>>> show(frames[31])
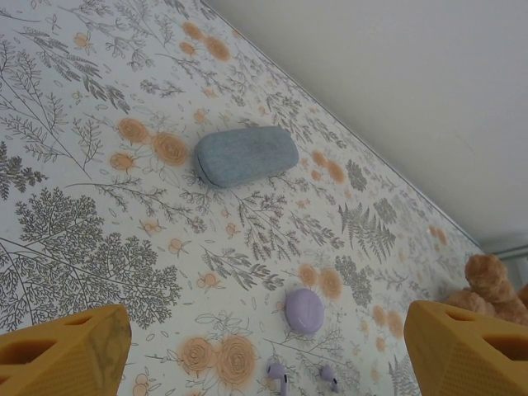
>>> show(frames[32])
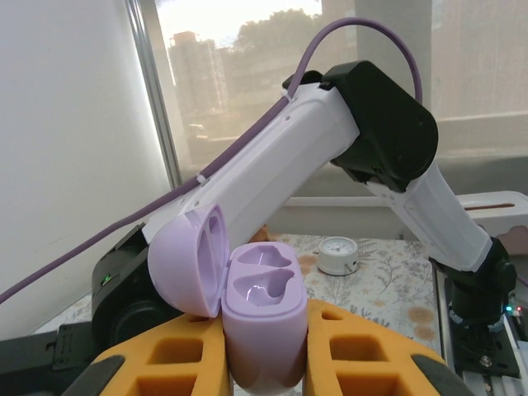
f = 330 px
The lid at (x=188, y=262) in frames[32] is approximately two centimetres in width.
